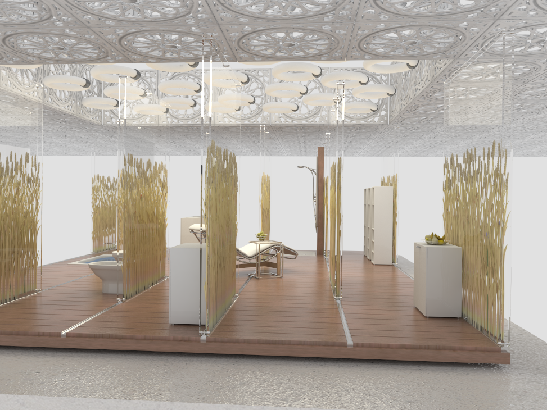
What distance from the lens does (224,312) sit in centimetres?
509

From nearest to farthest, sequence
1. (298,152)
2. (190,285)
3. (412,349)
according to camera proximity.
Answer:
(412,349) < (190,285) < (298,152)

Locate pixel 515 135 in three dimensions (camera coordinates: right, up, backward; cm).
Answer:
(573, 165, -1187)

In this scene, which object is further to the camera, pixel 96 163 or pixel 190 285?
pixel 96 163

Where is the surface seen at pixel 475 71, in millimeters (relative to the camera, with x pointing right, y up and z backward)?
(1922, 1272, -4765)

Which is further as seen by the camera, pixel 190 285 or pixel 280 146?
pixel 280 146

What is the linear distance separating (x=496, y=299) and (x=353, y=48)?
2.85 m

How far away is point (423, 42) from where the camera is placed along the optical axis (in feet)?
16.5

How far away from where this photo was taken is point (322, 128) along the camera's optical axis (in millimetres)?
11045

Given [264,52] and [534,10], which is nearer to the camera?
[534,10]

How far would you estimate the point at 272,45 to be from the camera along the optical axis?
517 cm

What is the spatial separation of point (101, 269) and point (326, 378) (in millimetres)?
3528

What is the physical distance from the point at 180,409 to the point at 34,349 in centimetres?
188

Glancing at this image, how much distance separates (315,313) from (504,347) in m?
1.86

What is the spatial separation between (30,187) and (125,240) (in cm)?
140

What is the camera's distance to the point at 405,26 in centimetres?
456

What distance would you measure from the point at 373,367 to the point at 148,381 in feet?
5.82

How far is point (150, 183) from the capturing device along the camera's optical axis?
658 cm

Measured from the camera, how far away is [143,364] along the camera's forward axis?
13.3ft

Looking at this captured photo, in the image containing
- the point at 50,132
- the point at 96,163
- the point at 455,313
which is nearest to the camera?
the point at 455,313

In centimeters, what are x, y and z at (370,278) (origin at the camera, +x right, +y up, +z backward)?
(149, -114, -768)

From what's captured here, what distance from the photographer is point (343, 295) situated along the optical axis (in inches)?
249

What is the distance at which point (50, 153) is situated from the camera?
17.5m
